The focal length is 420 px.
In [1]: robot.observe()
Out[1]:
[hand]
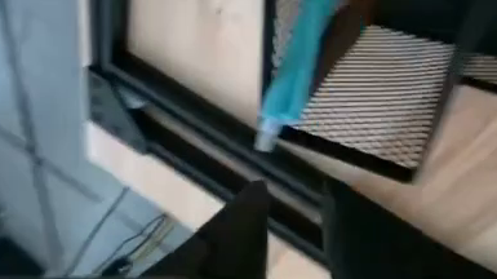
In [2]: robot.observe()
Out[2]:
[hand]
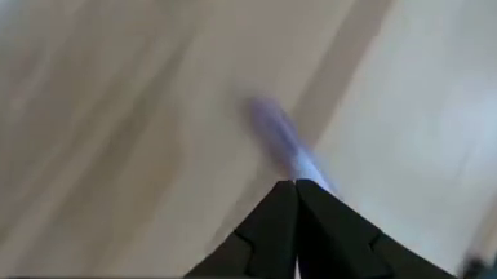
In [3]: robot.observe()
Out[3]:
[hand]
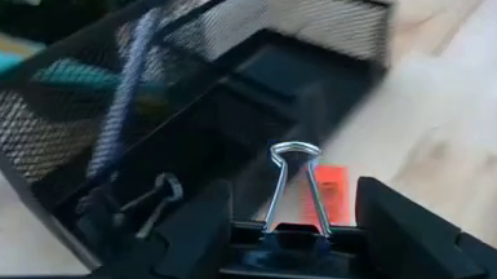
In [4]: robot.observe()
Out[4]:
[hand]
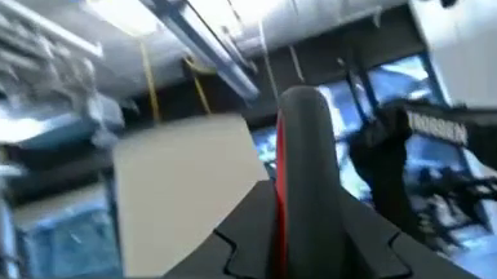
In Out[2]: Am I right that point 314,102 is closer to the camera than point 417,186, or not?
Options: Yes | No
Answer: Yes
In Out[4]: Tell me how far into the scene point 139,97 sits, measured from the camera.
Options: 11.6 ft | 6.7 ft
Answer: 11.6 ft
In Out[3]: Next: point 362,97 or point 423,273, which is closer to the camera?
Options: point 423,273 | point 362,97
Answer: point 423,273
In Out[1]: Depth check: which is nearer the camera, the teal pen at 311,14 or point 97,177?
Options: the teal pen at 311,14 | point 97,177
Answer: the teal pen at 311,14
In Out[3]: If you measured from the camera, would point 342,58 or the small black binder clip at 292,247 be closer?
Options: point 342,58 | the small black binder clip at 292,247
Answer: the small black binder clip at 292,247
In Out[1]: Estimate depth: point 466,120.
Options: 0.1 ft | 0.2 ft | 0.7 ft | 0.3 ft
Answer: 0.7 ft
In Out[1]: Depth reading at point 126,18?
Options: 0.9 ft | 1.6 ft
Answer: 0.9 ft
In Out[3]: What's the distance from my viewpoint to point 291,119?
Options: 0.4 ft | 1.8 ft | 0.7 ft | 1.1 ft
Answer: 0.7 ft
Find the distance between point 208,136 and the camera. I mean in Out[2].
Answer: 0.5 ft
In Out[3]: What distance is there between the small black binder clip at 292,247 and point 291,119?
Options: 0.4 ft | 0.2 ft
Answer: 0.4 ft
